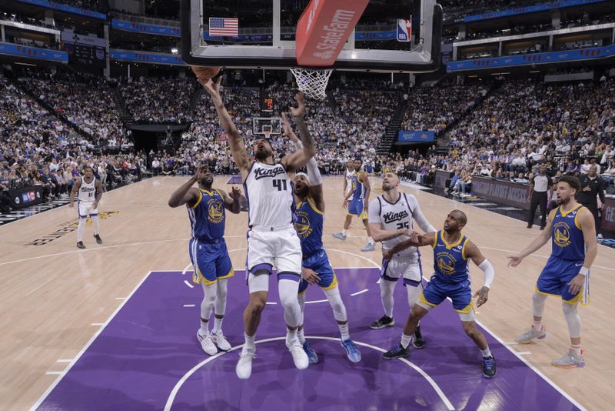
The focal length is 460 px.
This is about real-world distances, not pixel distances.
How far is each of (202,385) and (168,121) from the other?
107ft

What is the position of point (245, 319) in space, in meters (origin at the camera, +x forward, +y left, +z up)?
(3.99, 0.54, -0.99)

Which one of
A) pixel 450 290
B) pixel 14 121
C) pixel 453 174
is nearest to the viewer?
pixel 450 290

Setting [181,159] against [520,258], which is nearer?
[520,258]

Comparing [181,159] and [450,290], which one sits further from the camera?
[181,159]

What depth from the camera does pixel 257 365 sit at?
479 centimetres

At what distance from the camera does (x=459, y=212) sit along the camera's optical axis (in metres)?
4.48

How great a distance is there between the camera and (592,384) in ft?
14.7

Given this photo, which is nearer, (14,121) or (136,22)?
(14,121)

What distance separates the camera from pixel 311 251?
4871 millimetres

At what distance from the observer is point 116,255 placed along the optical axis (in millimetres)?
9688

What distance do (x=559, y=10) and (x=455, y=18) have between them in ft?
24.1

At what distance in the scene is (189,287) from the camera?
7426 millimetres

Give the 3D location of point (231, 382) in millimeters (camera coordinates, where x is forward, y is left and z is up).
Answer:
(4434, 745, -1725)

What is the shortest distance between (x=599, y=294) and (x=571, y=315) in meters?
3.15

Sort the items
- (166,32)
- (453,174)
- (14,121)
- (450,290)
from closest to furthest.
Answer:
(450,290) < (453,174) < (14,121) < (166,32)

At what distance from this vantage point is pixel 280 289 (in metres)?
3.97

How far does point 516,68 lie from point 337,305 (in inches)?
1447

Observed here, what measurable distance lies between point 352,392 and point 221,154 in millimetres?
28394

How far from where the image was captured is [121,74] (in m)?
42.0

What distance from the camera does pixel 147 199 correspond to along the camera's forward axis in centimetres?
1850

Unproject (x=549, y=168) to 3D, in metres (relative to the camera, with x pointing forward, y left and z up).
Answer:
(14.27, -7.58, 1.14)

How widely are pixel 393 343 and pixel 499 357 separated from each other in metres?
1.15
